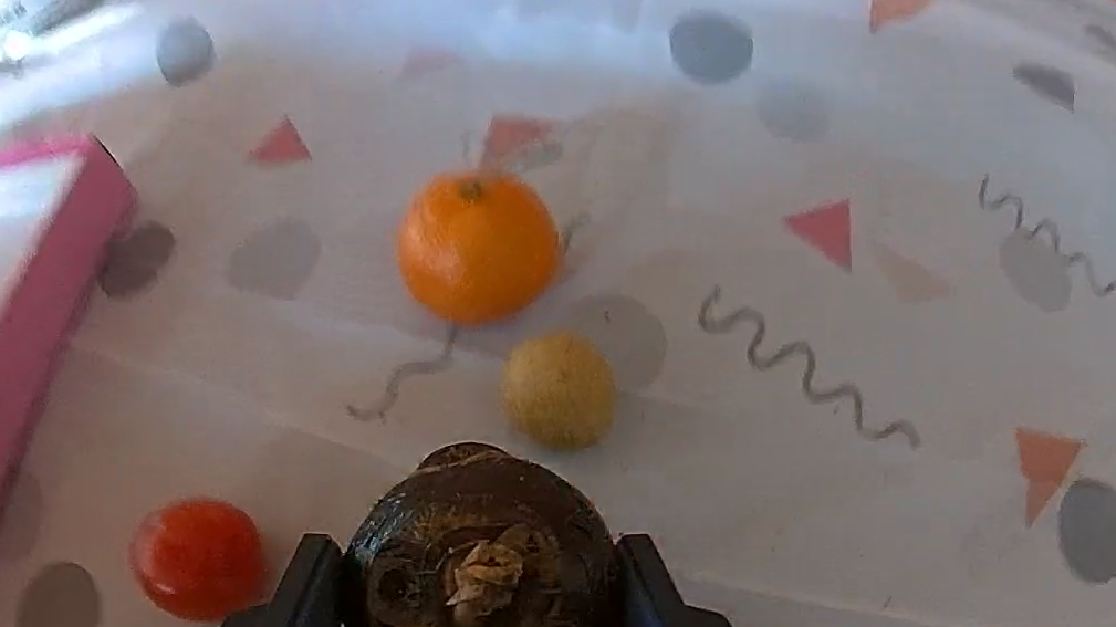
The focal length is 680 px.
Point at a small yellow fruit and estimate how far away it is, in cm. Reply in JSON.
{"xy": [559, 392], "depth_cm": 15.1}
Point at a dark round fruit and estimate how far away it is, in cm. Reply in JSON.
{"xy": [479, 587], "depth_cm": 9.9}
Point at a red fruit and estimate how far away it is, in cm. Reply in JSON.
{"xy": [197, 552], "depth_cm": 13.9}
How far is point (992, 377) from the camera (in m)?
0.15
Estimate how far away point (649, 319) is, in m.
0.18
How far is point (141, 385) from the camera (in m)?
0.19
